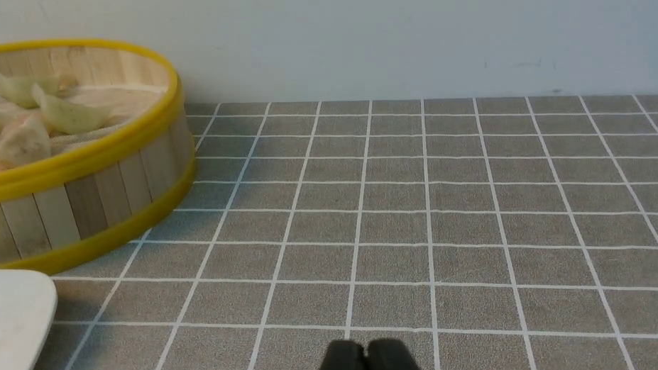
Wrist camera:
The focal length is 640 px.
Now find how far point 221,171 is from the basket at 40,189.
Approx. 5.9 inches.
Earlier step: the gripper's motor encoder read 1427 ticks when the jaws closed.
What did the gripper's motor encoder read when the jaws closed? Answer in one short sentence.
The encoder read 1427 ticks.
Depth estimate for point 281,299, please.
Approx. 14.4 inches.
Tell me the distance from the viewpoint to the basket at 40,189.
Approx. 14.8 inches.
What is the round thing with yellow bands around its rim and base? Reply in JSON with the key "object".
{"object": "steamer basket"}
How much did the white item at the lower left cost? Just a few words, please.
Can't tell from the photo.
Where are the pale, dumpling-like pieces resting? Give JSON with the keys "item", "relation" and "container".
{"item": "pale dumpling-like pieces", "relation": "in", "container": "round basket"}
